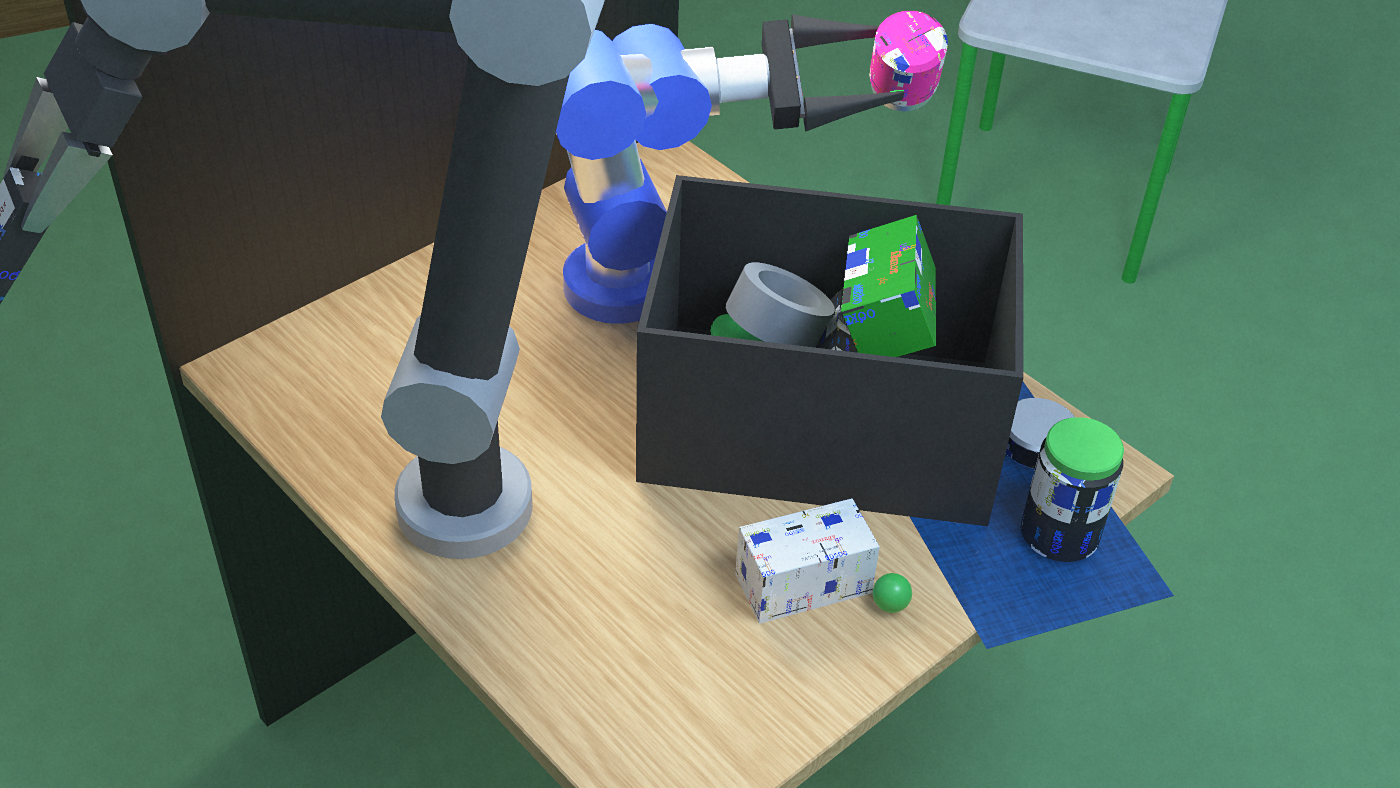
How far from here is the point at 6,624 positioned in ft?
8.119

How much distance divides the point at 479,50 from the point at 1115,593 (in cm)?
86.8

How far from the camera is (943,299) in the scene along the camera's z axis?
185.1 cm

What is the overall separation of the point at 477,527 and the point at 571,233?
52.8 centimetres

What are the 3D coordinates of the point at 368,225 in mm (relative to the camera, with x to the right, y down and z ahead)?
(-396, -202, 1946)

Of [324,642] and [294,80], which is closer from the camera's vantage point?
[294,80]

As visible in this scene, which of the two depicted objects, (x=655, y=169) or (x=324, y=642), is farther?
(x=324, y=642)

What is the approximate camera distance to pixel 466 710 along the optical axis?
7.845ft

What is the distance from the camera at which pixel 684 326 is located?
6.350ft

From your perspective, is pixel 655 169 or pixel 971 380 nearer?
pixel 971 380

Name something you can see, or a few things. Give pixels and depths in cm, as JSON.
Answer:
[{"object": "box", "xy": [890, 290], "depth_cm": 161.8}, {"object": "jar", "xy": [1072, 489], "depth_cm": 161.8}]

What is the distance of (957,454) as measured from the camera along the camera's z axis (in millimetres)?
1663

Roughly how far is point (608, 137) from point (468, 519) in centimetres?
43.7

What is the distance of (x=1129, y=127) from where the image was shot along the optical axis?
3508 millimetres

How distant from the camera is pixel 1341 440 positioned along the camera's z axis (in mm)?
2849

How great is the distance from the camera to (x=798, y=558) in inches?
62.81

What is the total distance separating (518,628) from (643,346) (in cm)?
30.7

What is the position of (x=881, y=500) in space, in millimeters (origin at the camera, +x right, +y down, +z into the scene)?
(193, 113, 1727)
